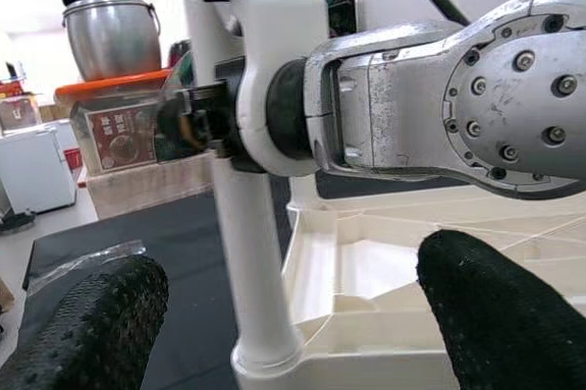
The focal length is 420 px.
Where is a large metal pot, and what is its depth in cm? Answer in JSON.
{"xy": [112, 32], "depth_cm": 119.3}
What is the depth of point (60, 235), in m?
0.735
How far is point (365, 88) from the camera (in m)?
0.157
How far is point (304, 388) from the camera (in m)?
0.282
